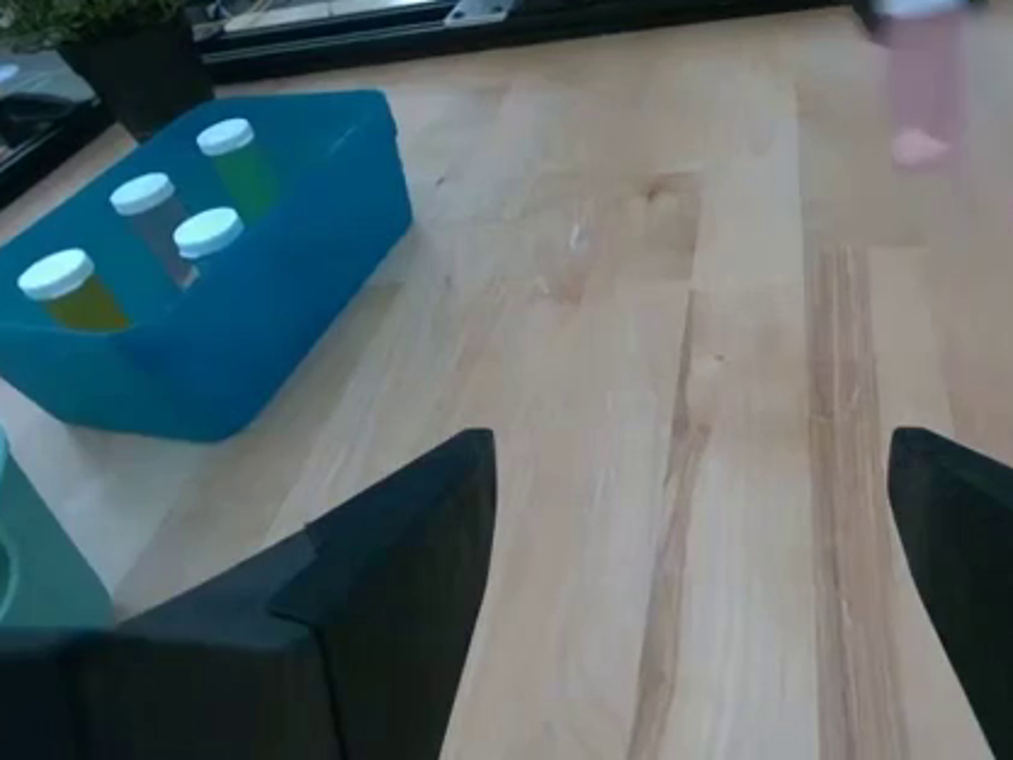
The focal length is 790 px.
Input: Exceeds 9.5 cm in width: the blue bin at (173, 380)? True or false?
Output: True
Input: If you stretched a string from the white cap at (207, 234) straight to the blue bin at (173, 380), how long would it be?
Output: That's roughly 64 mm.
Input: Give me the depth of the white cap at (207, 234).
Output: Around 315 mm.
